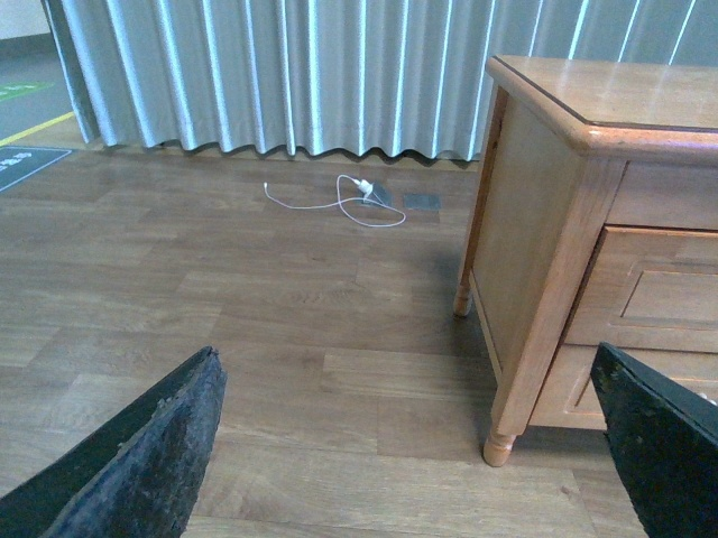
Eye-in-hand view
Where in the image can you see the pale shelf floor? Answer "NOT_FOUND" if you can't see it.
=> NOT_FOUND
Point to the wooden floor, then give the depth in centimetres. Answer "NOT_FOUND" if you can't see it.
=> (281,336), 91.1 centimeters
What's the 3D distance pixel (397,22) to pixel (375,284), in centimetres?
=> 97.1 centimeters
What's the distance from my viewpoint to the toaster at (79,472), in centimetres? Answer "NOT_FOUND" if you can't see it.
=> NOT_FOUND
